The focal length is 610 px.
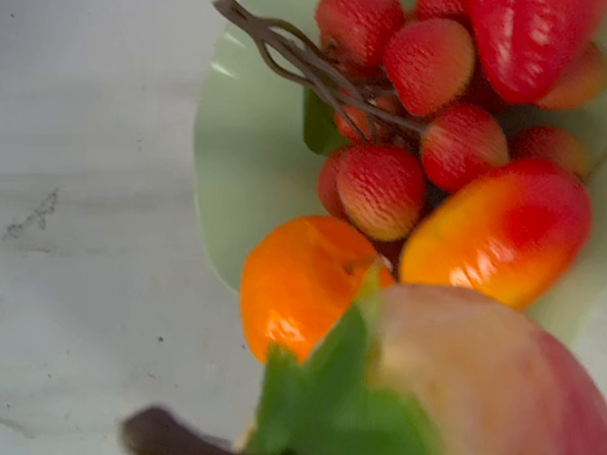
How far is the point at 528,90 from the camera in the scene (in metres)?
0.224

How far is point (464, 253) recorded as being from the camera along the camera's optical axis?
0.214 metres

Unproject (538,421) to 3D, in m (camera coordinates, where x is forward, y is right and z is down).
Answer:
(0.068, 0.027, 0.021)

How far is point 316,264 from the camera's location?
0.749ft

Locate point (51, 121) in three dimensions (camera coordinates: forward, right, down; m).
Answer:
(0.452, -0.165, -0.071)

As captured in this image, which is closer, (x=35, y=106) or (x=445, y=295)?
(x=445, y=295)

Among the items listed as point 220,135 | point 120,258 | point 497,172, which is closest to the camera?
point 497,172

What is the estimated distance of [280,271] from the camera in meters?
0.230

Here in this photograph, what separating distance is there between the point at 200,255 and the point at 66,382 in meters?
0.104

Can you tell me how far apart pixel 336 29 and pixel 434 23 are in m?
0.044

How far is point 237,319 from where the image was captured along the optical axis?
1.145 feet

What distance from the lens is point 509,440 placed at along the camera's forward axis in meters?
0.066

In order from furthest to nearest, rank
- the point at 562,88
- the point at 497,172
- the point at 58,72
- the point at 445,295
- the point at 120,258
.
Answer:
1. the point at 58,72
2. the point at 120,258
3. the point at 562,88
4. the point at 497,172
5. the point at 445,295

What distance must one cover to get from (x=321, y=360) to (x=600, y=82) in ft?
0.733

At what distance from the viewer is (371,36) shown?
254mm

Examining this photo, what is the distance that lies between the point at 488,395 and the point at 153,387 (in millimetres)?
319

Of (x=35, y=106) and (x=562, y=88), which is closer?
(x=562, y=88)

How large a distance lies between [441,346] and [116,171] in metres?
0.370

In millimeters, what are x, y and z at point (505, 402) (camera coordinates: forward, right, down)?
(68, 23, 18)

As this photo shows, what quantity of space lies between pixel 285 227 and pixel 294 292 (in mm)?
27

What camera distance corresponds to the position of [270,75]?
31.6 cm

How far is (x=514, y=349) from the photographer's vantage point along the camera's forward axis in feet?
0.240
